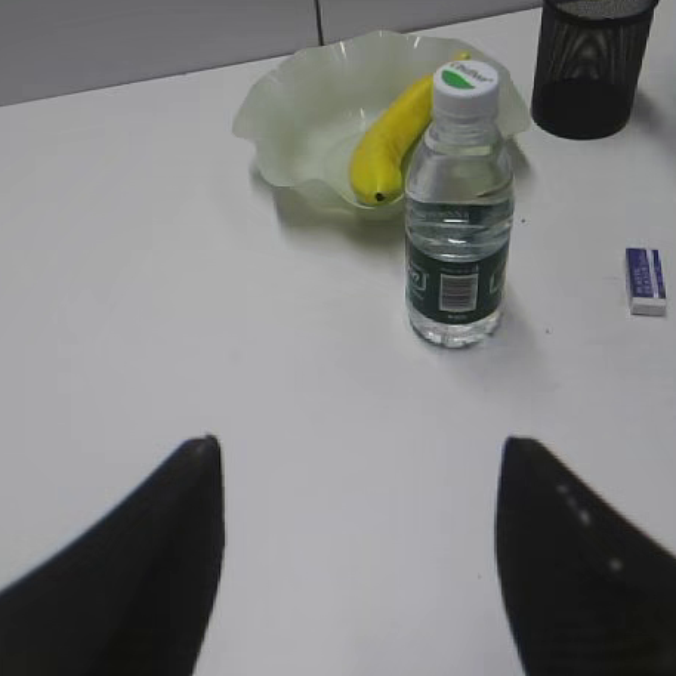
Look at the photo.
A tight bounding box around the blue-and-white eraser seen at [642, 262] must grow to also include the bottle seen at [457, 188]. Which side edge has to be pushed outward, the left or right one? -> left
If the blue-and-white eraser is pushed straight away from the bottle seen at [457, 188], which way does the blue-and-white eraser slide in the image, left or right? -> right
